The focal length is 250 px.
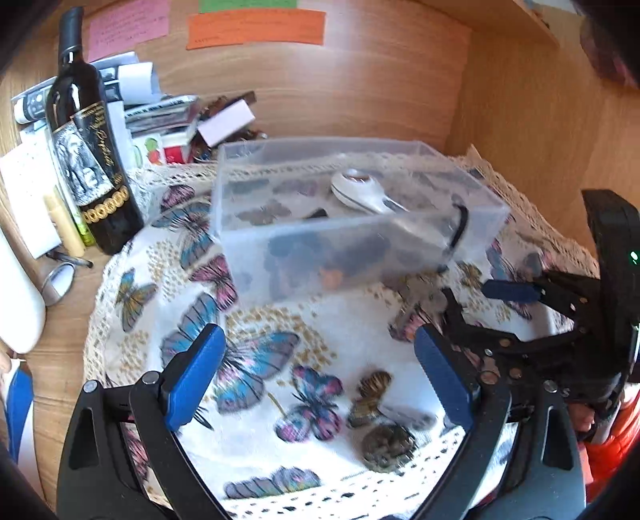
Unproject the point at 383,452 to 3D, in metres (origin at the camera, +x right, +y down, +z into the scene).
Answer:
(0.033, 0.100, 0.095)

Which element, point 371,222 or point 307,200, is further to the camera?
point 307,200

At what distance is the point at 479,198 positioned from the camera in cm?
21.5

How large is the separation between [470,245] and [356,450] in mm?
206

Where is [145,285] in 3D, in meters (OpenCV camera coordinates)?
(-0.153, 0.024, 0.176)

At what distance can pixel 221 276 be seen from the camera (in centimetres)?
19.1

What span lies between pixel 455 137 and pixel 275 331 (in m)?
0.535

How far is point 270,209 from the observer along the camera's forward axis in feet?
0.866

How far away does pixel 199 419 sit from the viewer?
0.363 feet

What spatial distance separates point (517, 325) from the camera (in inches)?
6.83

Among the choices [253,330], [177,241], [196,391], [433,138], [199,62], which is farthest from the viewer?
[433,138]

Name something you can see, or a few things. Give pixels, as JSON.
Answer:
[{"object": "desk", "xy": [60, 328]}]

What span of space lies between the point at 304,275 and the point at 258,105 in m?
0.306

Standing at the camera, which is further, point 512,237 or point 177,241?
point 512,237

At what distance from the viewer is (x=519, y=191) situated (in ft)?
1.061

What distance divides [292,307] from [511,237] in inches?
12.60

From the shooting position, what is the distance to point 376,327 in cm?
17.2

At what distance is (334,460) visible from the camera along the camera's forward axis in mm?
103
